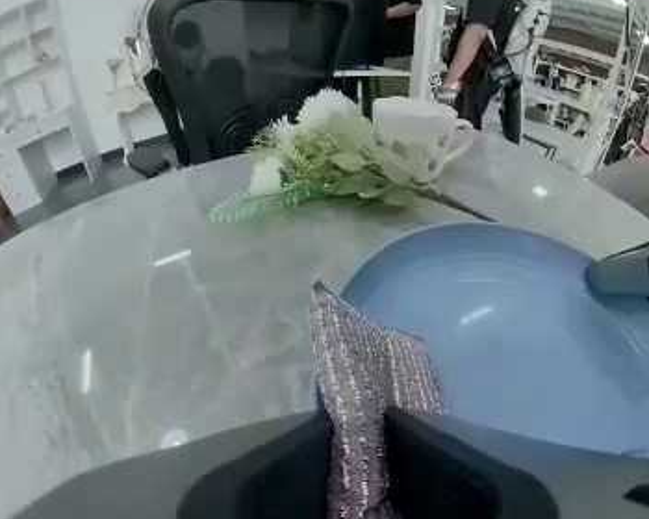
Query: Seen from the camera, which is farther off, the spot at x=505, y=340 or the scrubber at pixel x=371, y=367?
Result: The spot at x=505, y=340, by depth.
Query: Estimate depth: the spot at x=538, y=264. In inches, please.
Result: Roughly 7.5 in from the viewpoint.
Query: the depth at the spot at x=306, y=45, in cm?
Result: 60.5 cm, roughly.
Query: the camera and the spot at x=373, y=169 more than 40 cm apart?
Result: no
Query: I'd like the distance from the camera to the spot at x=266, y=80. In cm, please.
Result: It's roughly 61.7 cm from the lens.
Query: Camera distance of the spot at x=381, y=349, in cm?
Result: 11.2 cm, roughly.
